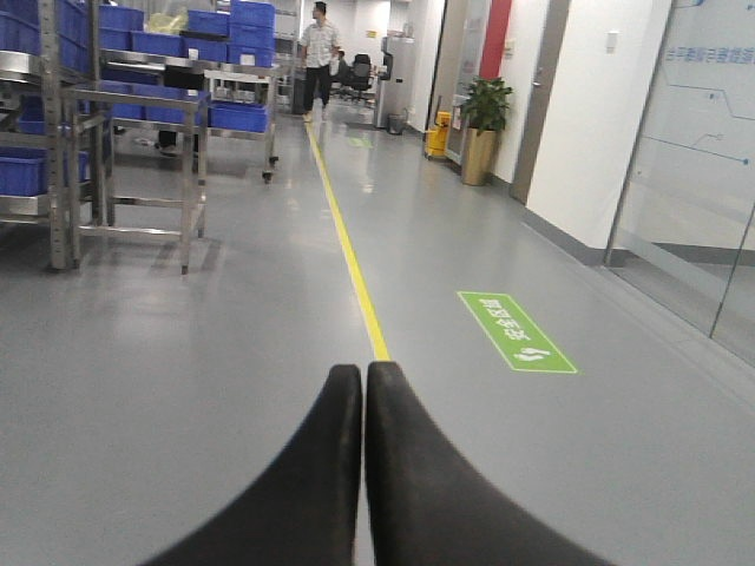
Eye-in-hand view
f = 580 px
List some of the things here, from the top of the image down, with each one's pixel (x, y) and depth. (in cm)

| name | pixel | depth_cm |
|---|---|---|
| metal rack | [44, 74] | 223.3 |
| blue plastic bin | [23, 171] | 225.2 |

